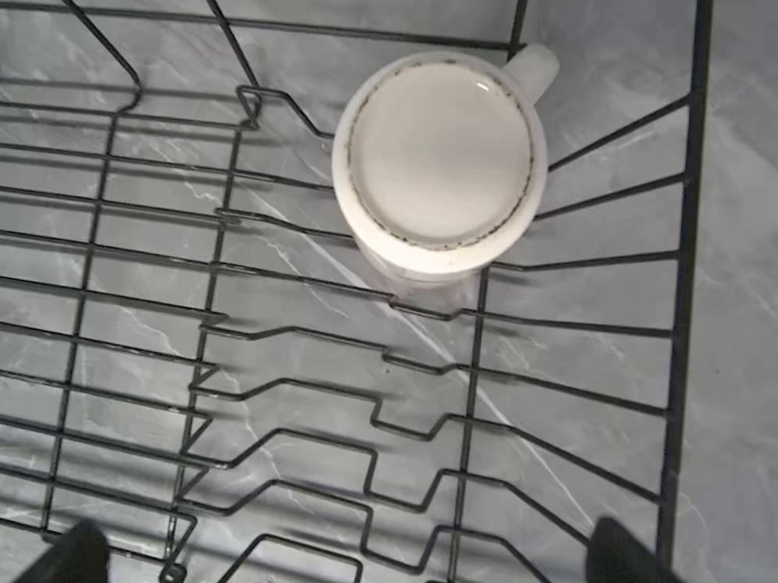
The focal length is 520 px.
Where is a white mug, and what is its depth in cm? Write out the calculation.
Pixel: (439, 146)
Endpoints: (333, 164), (546, 164)
Size in the image = 546 − 333 = 213 px
Physical size ≈ 7.8 cm
Depth = focal length × physical size / size in the image = 520 × 7.8 / 213 = 19.0 cm
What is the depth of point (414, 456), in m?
0.288
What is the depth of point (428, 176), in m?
0.196
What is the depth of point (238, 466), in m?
0.301
